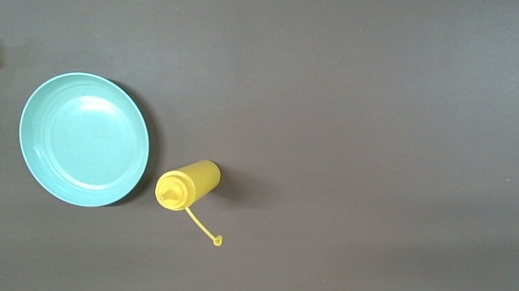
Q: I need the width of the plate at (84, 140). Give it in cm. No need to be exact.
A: 20
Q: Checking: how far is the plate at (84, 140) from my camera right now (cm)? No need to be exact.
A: 56
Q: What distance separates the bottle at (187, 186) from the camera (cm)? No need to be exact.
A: 42
